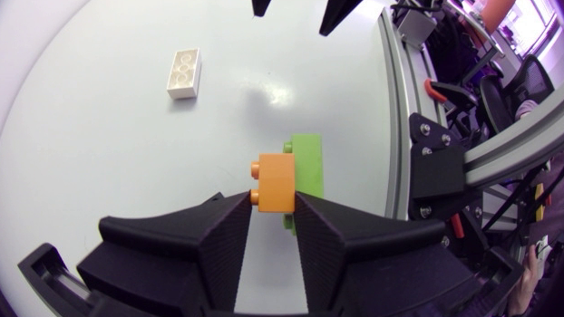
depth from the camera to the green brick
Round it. around 14 centimeters
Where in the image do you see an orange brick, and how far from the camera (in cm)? (277, 182), 12 centimeters
